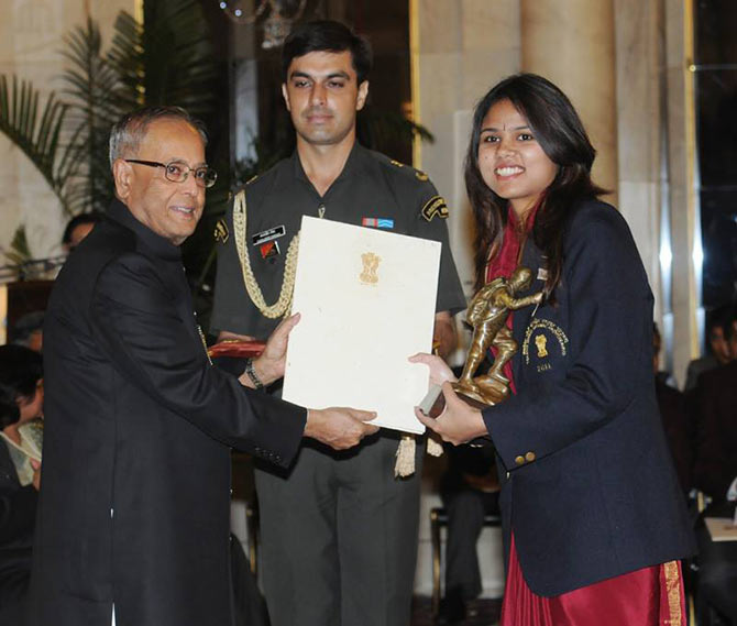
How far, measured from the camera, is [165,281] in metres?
3.34

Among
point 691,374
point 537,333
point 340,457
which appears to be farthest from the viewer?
point 691,374

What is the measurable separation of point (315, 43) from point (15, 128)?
3.86m

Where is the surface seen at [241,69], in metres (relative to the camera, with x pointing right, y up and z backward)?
(-0.87, 1.67, -8.52)

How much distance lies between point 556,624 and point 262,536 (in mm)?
1391

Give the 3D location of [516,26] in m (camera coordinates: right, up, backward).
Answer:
(0.95, 1.84, -8.00)

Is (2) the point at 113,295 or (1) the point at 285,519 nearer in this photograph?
(2) the point at 113,295

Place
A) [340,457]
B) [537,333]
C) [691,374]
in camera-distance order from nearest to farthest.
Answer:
[537,333] < [340,457] < [691,374]

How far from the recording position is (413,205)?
4.30 metres

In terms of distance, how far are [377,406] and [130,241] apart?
896 millimetres

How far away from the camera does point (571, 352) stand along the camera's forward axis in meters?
3.10

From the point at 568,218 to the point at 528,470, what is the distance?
653 mm

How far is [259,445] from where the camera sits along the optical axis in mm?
3523

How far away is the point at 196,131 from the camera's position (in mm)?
3529

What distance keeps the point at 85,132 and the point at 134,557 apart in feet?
17.1

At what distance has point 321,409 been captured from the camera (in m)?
3.72

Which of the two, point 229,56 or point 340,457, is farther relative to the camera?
point 229,56

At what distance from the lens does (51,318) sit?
10.8ft

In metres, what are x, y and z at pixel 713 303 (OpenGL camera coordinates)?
(2.40, 0.07, -8.64)

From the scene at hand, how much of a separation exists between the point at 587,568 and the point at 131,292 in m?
1.35

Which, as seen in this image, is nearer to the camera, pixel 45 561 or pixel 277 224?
pixel 45 561

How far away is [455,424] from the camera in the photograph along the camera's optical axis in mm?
3256

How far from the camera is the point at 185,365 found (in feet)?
10.8
